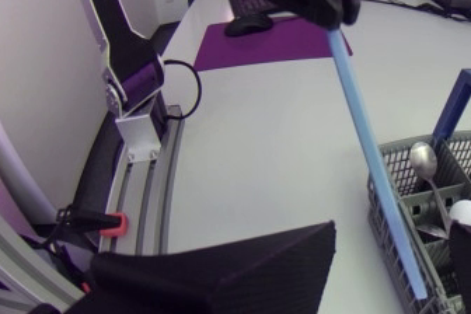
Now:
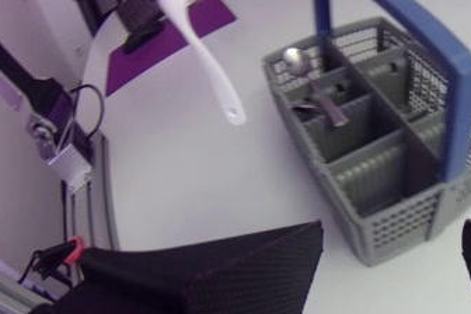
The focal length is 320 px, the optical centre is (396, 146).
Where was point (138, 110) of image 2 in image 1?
[225, 105]
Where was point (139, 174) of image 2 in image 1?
[211, 178]
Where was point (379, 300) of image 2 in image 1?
out of view
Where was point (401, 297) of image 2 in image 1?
out of view
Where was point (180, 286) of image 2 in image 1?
on the gripper
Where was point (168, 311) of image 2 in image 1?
on the gripper
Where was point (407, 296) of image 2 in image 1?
out of view
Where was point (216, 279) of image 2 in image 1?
on the gripper
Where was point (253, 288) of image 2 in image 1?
on the gripper
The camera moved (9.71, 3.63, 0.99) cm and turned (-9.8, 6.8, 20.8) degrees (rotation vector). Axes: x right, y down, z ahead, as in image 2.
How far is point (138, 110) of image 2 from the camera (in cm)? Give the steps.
In image 1: (225, 105)
Lens distortion: too large to triangulate
Estimated depth ≈ 43.2 cm
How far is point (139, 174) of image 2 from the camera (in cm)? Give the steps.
In image 1: (211, 178)
Lens distortion: too large to triangulate
Estimated depth ≈ 34.9 cm
